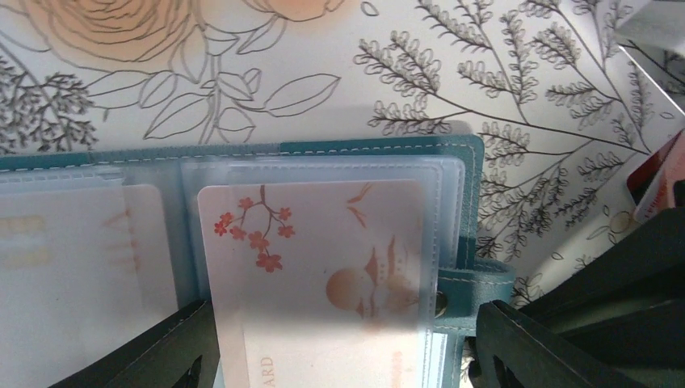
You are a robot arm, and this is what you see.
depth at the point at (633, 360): 0.081 m
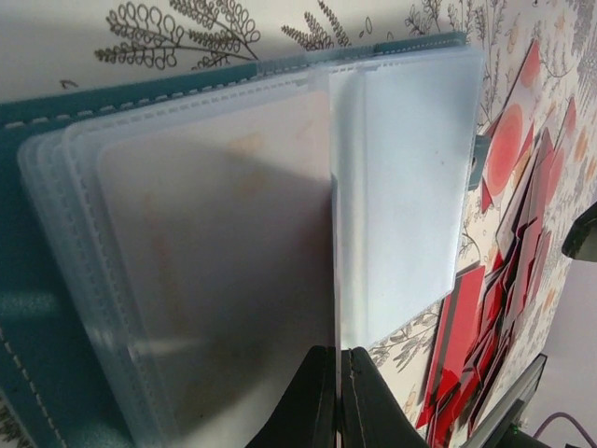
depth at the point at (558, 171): 0.357 m
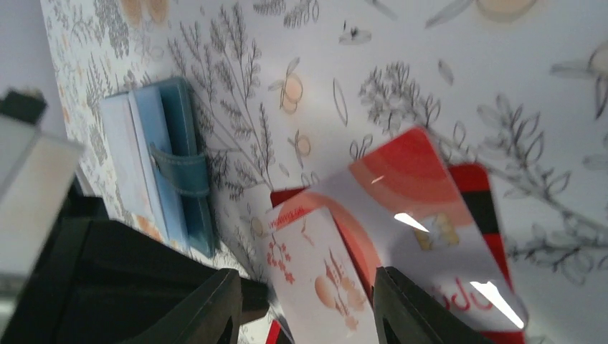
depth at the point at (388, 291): 0.080 m
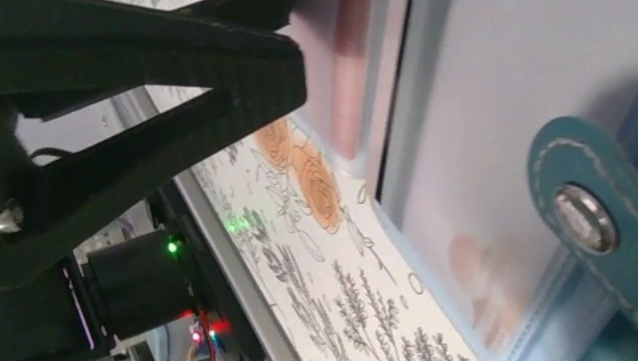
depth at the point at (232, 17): 0.140 m
